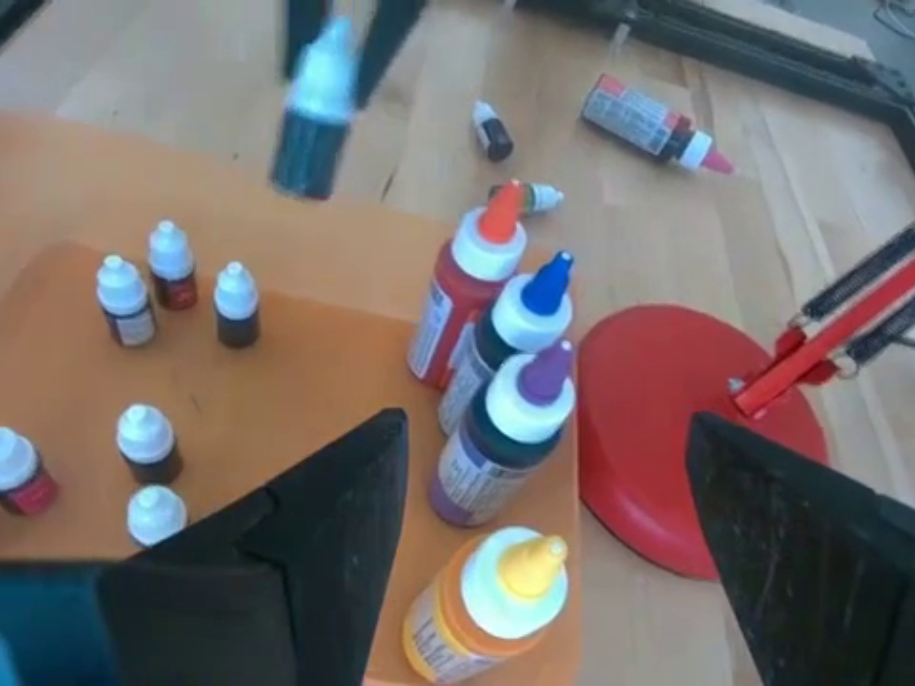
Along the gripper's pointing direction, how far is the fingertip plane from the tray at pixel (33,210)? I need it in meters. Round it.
Around 0.19 m forward.

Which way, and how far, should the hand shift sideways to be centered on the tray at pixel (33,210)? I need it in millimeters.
221 mm left, more or less.

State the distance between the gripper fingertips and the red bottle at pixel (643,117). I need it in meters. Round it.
It measures 0.40 m.

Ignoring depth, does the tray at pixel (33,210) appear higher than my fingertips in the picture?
Yes.

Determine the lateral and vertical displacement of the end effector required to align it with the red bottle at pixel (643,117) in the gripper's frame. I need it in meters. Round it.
The gripper should go 0.10 m right and 0.05 m up.

